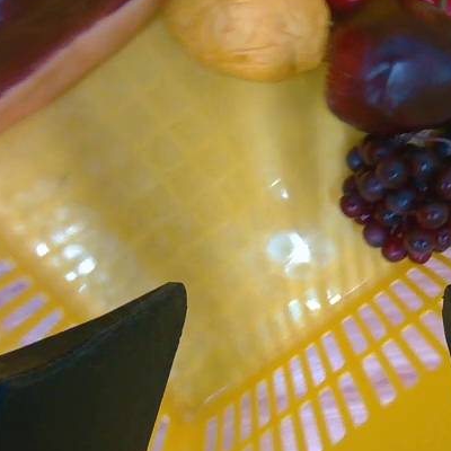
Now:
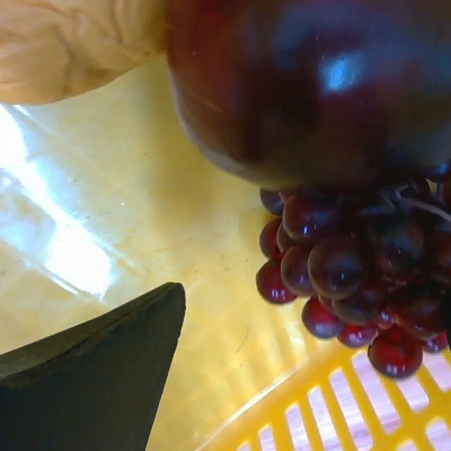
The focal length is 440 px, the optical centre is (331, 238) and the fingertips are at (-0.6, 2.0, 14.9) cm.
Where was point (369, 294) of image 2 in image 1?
[406, 194]
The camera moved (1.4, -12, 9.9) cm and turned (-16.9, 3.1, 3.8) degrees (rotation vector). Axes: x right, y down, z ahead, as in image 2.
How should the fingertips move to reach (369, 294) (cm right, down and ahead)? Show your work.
In image 1: (406, 194)
Lens distortion: small
Without the rotation = (406, 194) rotated by (16.9, -3.1, -3.8) degrees = (379, 51)
Parallax in y = 51 - 294 = -243 px
Pixels from centre = 51 - 238 = -187 px
Depth = (focal length * move down - pixels from centre * move ahead) / parallax = (440 * (-12) - (-187) * 9.9) / (-243) = (-5280 - (-1851.3)) / (-243) = -3428.7 / (-243) = 14.1 cm
Right of the camera = (x - centre x) * depth / focal length = (369 - 331) * 14.1 / 440 = 1.2 cm
Down from the camera = (y - centre y) * depth / focal length = (294 - 238) * 14.1 / 440 = 1.8 cm
Offset = (right, down, depth) - fingertips = (1.2, 1.8, 14.1) - (-0.6, 2.0, 14.9) = (1.8, -0.2, -0.8) cm
Would the fingertips close on that exact spot? yes
